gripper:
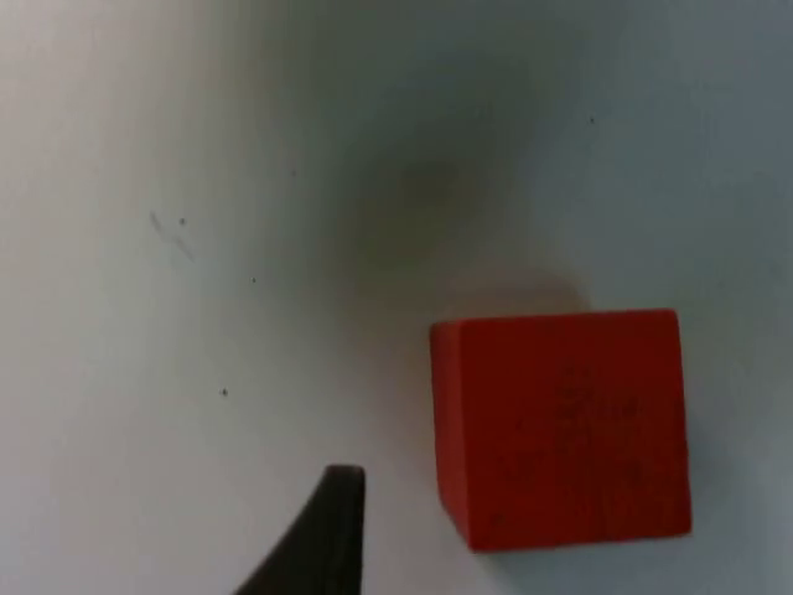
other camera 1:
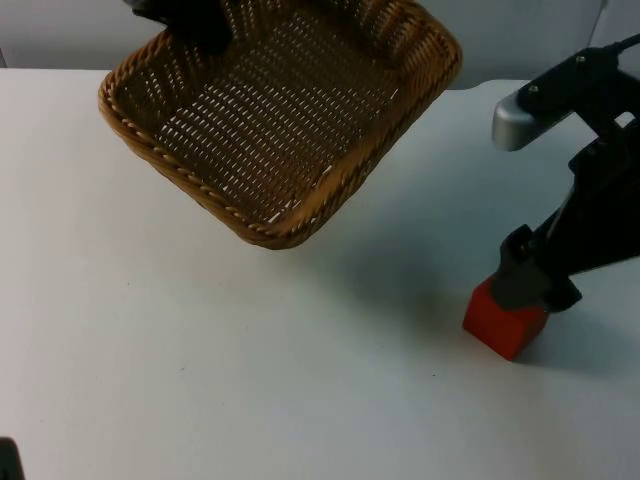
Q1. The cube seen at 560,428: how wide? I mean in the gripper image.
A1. roughly 0.062 meters

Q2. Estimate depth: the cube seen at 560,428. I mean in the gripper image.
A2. Around 0.162 meters.

